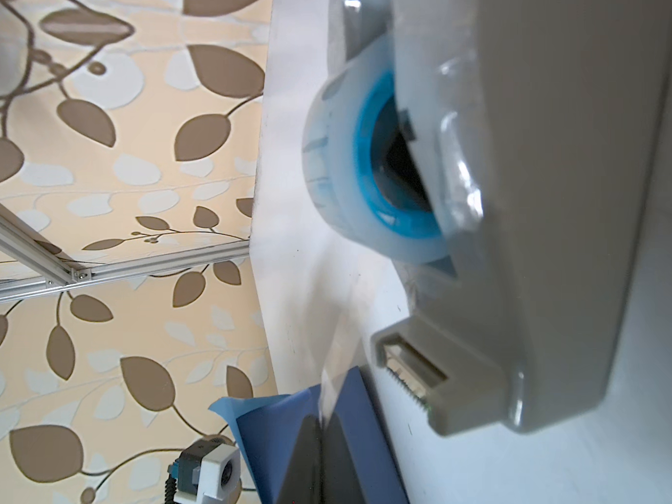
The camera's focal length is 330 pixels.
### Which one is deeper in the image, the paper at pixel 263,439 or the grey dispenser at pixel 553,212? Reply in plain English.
The paper, by depth.

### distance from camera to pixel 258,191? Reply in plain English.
About 53.0 cm.

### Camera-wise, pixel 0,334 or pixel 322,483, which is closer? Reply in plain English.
The closer one is pixel 322,483.

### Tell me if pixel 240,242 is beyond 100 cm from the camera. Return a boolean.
False

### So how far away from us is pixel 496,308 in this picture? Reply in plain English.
Pixel 496,308 sits about 7.5 cm away.

